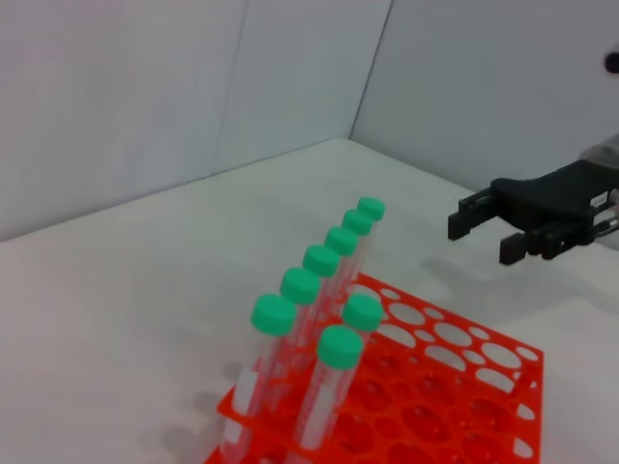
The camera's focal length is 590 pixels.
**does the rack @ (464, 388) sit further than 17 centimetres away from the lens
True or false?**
true

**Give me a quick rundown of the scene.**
A red rack with round holes sits on a pale surface, with several clear capped tubes standing in it toward the left side. A dark two-fingered gripper comes in from the right, and plain light-coloured walls or panels are behind.

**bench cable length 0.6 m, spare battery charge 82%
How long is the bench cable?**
0.6 m

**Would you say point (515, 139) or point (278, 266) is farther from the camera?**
Comparing point (515, 139) with point (278, 266), the object at greater depth is point (515, 139).

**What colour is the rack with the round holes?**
The rack is red.

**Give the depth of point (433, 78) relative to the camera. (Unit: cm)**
Point (433, 78) lies at roughly 92.0 centimetres from the camera.

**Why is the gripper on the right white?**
The gripper on the right is actually black, not white.

